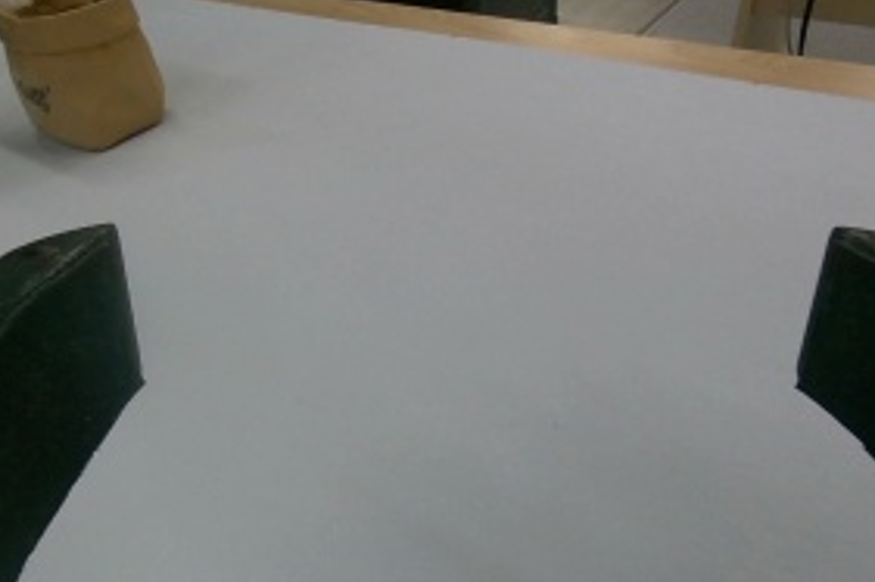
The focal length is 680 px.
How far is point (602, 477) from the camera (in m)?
0.193
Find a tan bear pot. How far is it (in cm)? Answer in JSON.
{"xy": [85, 76], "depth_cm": 35.7}
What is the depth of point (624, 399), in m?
0.215
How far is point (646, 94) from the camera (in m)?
0.385
